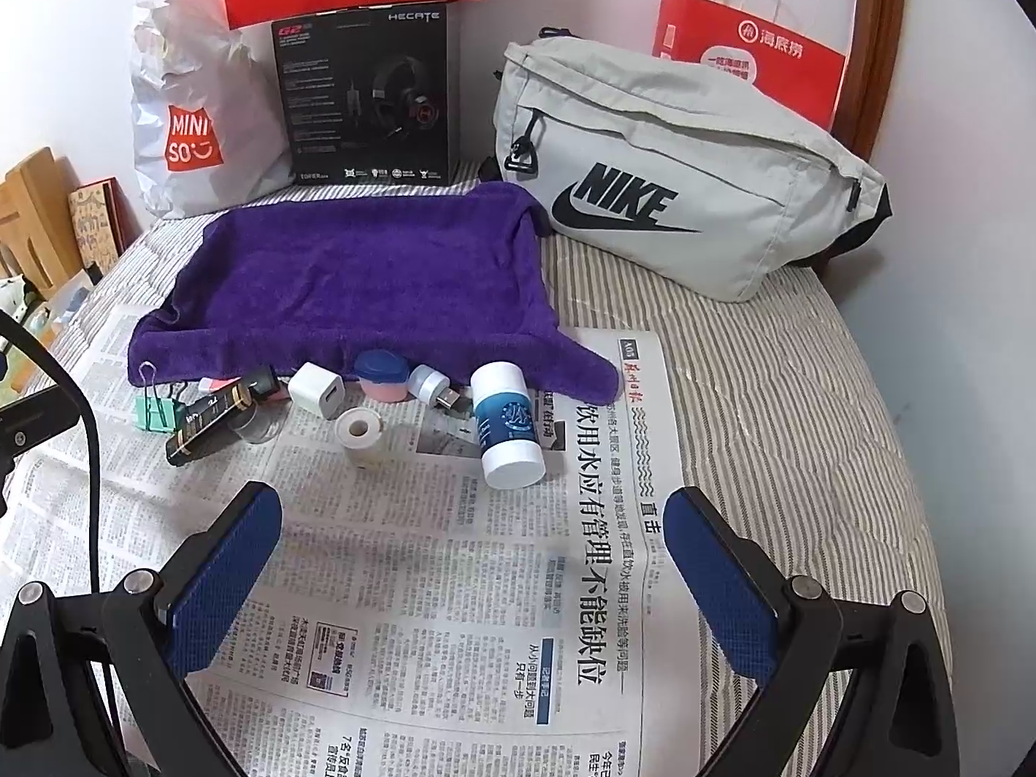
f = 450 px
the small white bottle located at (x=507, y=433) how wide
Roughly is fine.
3 cm

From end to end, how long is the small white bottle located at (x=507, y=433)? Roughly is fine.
8 cm

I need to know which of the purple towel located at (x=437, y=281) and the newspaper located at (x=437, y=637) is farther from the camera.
the purple towel

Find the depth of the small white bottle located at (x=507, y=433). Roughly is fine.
26 cm

